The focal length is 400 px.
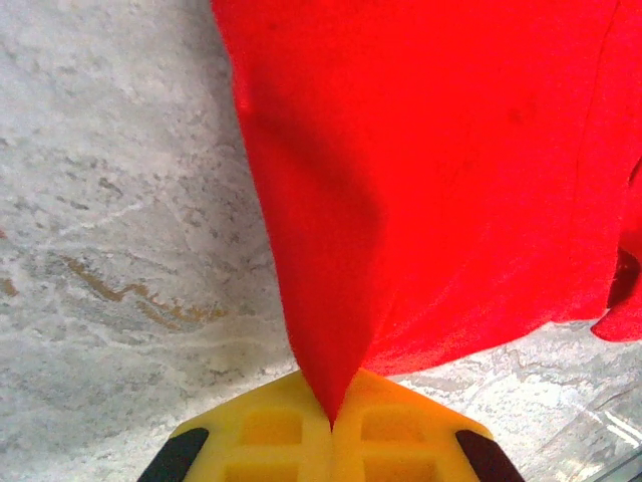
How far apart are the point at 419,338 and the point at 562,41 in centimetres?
8.3

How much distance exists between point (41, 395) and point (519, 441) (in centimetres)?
19.1

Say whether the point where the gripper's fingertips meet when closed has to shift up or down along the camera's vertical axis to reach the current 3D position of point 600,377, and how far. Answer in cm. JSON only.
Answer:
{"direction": "down", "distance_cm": 3.5}

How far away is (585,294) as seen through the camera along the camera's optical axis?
13.7 centimetres

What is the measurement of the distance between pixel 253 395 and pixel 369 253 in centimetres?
3.7

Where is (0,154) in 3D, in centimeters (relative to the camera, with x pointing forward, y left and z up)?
(6.2, 5.2, 1.4)

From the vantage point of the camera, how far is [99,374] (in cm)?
8.2

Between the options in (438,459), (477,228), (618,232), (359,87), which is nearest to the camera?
(438,459)

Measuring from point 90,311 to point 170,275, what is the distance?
0.053 feet

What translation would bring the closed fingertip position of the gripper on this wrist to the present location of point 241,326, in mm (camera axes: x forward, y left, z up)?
(1, 21, 15)

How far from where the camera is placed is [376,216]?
85mm

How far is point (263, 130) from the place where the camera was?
0.237ft

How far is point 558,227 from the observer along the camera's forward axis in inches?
4.68

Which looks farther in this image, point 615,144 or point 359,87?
point 615,144

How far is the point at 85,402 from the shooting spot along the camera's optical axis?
0.270ft

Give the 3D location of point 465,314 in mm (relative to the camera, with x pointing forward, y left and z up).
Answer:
(113, -40, -21)

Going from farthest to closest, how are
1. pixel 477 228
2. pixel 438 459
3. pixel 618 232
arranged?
1. pixel 618 232
2. pixel 477 228
3. pixel 438 459

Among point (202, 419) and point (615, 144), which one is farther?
point (615, 144)

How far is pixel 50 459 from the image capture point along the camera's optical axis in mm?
83

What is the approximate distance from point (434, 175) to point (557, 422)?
0.567 feet

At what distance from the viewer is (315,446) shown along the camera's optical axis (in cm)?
5.9

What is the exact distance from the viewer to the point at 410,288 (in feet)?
0.321

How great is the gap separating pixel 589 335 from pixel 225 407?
0.177 m

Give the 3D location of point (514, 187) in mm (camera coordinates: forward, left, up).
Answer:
(105, -50, 15)

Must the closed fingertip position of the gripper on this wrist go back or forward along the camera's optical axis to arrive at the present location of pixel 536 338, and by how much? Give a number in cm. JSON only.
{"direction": "forward", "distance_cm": 6.4}

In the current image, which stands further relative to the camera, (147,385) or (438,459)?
(147,385)

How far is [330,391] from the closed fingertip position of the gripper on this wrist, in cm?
2.1
